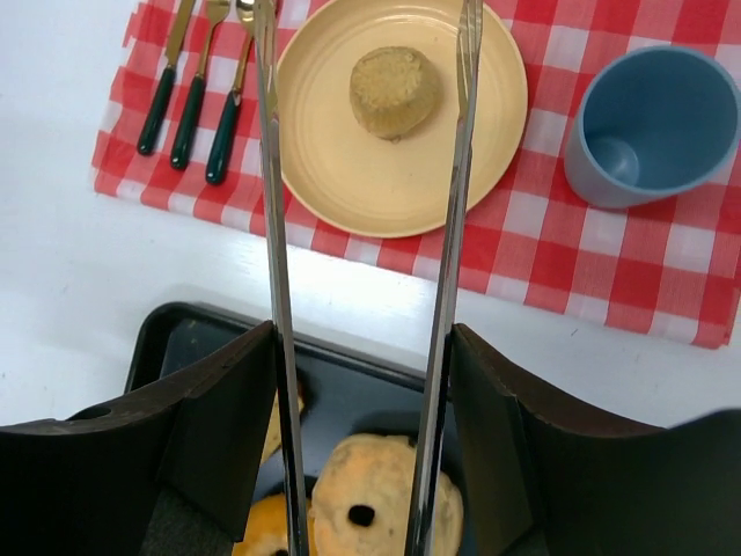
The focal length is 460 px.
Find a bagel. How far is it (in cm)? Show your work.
Pixel: (395, 81)
Endpoints: (359, 123), (424, 57)
Apparent size = √((424 - 359)² + (123 - 57)²) = 93 px
Real size ≈ 6.5 cm
Distance from the camera = focal length × real size / apparent size = 460 × 6.5 / 93 = 32.2 cm
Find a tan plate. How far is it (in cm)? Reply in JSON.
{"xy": [372, 185], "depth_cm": 36.1}
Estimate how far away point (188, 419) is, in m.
0.080
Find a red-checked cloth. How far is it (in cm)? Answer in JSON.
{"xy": [652, 269], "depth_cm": 31.7}
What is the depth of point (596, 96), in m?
0.258
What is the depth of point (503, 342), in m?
0.346
